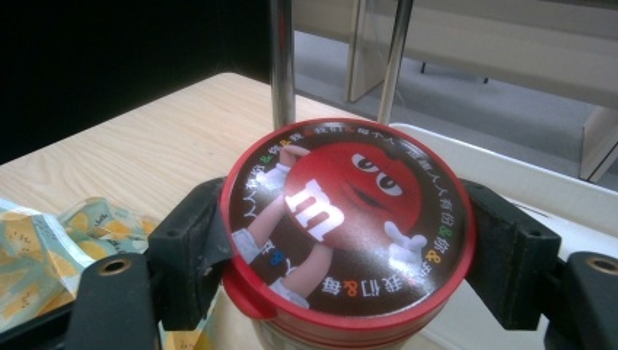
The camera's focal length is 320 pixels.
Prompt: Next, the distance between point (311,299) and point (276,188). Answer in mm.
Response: 30 mm

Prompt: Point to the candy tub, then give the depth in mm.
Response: (349,231), 77 mm

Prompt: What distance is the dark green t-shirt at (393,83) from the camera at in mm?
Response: I'd need a view that shows the dark green t-shirt, and this one doesn't.

